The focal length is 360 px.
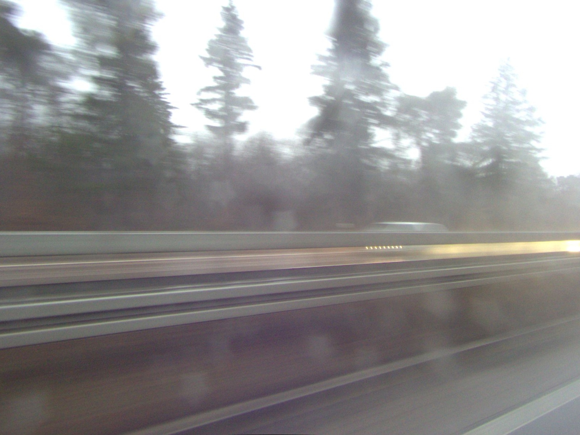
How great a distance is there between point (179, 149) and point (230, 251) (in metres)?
28.8

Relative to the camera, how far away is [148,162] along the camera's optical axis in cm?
2658

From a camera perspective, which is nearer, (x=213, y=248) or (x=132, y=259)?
(x=132, y=259)

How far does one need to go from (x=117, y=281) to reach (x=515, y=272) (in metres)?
6.35

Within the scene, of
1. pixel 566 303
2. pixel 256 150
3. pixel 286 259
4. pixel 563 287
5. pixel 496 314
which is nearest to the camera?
pixel 286 259

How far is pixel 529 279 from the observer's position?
23.0ft

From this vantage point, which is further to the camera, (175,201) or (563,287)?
(175,201)

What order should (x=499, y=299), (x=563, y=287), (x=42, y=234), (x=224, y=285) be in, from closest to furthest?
(x=42, y=234) < (x=224, y=285) < (x=499, y=299) < (x=563, y=287)

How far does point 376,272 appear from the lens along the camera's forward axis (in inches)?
187

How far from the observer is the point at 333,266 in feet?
17.4

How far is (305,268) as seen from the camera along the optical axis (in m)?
5.00

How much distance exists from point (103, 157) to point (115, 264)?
25.2 meters

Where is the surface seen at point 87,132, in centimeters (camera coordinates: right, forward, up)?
(-1352, 2330, 543)

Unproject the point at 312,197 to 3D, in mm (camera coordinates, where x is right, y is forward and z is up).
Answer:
(2279, 37088, 1993)

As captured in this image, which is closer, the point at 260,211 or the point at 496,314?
the point at 496,314

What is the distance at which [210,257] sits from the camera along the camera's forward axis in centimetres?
371

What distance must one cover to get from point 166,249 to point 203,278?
651 millimetres

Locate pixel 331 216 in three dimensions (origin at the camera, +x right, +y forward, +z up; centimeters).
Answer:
(448, 3955, 5)

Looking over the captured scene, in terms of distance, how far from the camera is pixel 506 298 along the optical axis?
507 centimetres

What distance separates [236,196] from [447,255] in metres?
24.8

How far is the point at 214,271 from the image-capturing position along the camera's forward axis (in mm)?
3979

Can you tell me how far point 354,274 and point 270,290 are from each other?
1310mm

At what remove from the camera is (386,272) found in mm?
4725
